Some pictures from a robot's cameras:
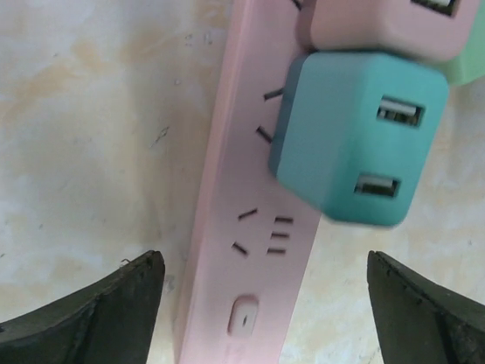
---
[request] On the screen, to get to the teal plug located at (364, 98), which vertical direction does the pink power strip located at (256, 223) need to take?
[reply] up
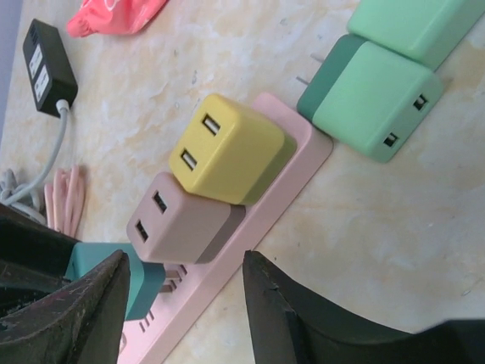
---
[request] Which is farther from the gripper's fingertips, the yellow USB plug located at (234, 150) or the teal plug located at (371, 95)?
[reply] teal plug
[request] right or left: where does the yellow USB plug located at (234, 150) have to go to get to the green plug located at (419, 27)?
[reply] right
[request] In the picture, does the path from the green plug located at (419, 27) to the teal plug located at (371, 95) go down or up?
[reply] down
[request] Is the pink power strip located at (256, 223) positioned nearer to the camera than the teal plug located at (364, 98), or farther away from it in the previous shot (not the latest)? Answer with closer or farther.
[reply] farther
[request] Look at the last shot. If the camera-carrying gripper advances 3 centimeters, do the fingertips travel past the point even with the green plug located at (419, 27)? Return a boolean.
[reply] false
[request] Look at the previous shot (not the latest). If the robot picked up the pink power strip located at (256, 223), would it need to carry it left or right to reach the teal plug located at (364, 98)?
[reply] right
